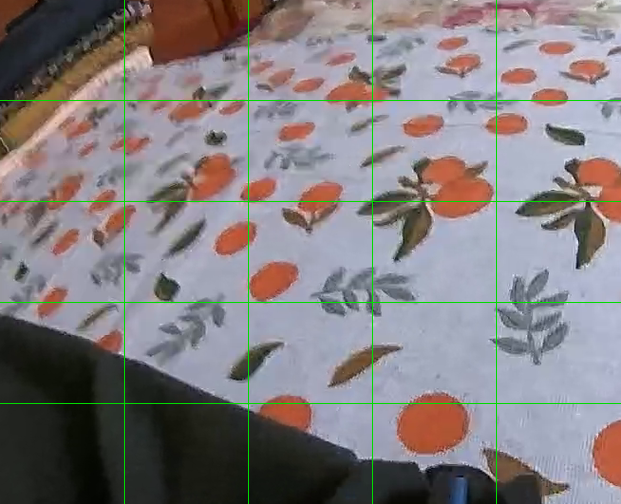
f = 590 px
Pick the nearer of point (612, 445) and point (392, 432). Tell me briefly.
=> Closer: point (612, 445)
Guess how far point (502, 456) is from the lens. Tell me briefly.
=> Roughly 0.143 m.
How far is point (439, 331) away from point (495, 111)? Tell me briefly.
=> About 0.137 m apart.
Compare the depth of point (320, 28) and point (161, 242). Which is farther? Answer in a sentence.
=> Point (320, 28) is farther.
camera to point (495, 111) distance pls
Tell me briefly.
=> Somewhere near 0.272 m.
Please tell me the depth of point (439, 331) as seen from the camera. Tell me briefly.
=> Approximately 0.182 m.
